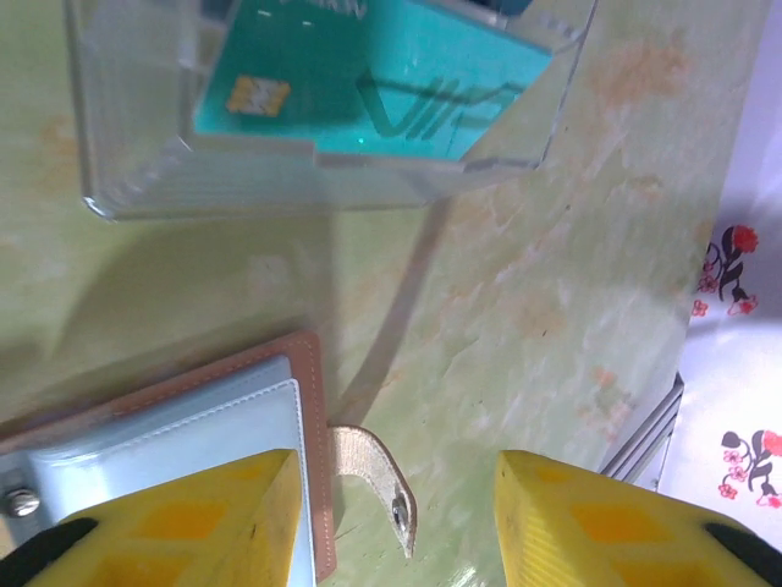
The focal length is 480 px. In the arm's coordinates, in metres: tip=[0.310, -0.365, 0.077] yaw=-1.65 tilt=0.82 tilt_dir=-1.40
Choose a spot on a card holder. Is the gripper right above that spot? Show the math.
Card holder: at (172, 428)
Spot straight below the gripper: (245, 350)
Offset right in the image ~ -0.025 m
Offset up in the image ~ -0.009 m
Image right, in the arm's axes = (cos(yaw), sin(yaw)) = (cos(-1.65), sin(-1.65)) = (-0.079, -0.997)
Image up, in the arm's axes = (-sin(yaw), cos(yaw)) = (0.997, -0.079)
Move = offset right * image right + offset up * image up = -0.025 * (-0.079, -0.997) + (-0.009) * (0.997, -0.079) = (-0.007, 0.026) m
Goal = tip + move = (0.310, -0.365) + (-0.007, 0.026) = (0.303, -0.339) m
Distance to move = sqrt((-0.007)**2 + 0.026**2) = 0.027 m
Lined up (within 0.02 m)? 0.027 >= 0.02, so no
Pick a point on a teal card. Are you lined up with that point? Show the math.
Teal card: at (368, 86)
Spot straight below the gripper: (245, 350)
Offset right in the image ~ 0.017 m
Offset up in the image ~ 0.068 m
Image right, in the arm's axes = (cos(yaw), sin(yaw)) = (cos(-1.65), sin(-1.65)) = (-0.079, -0.997)
Image up, in the arm's axes = (-sin(yaw), cos(yaw)) = (0.997, -0.079)
Move = offset right * image right + offset up * image up = 0.017 * (-0.079, -0.997) + 0.068 * (0.997, -0.079) = (0.066, -0.022) m
Goal = tip + move = (0.310, -0.365) + (0.066, -0.022) = (0.376, -0.387) m
Distance to move = sqrt(0.066**2 + (-0.022)**2) = 0.070 m
Lined up (within 0.02 m)? 0.070 >= 0.02, so no
